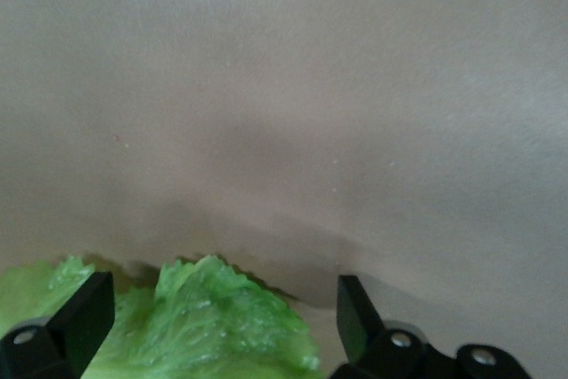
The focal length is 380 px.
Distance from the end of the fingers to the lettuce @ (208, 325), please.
About 1.8 cm
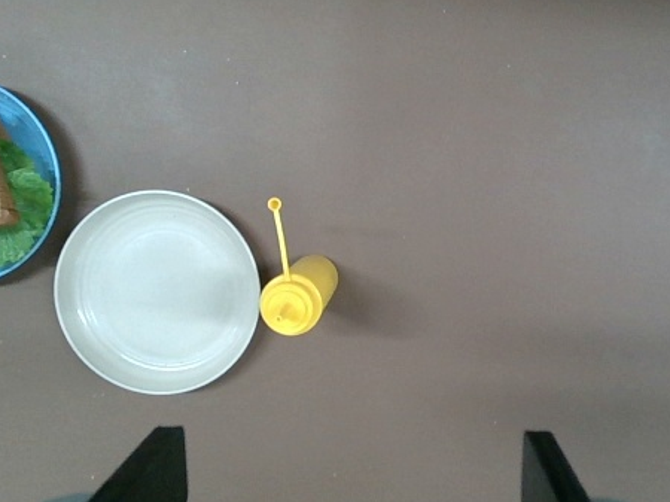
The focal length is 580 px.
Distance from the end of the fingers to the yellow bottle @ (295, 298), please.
About 27.4 cm
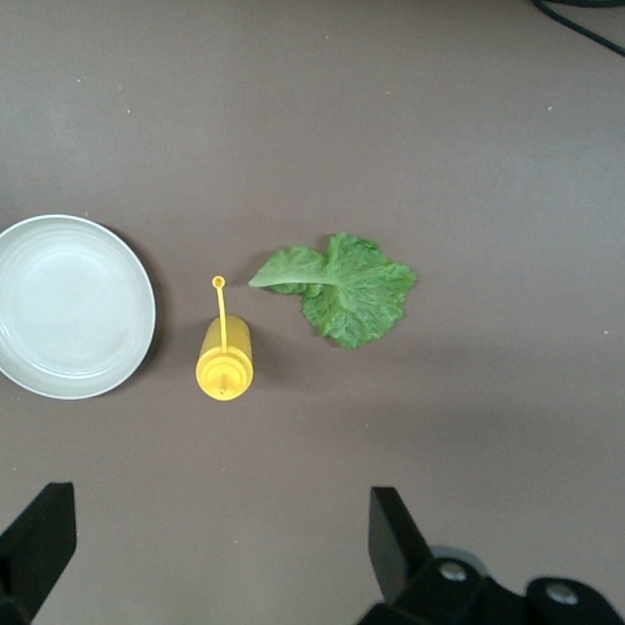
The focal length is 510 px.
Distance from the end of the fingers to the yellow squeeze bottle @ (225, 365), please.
About 24.7 cm
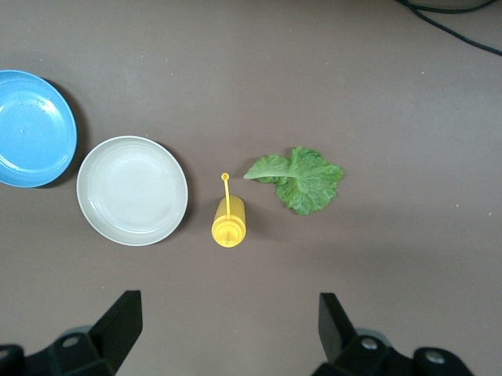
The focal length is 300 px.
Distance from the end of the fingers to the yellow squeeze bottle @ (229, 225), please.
About 25.2 cm
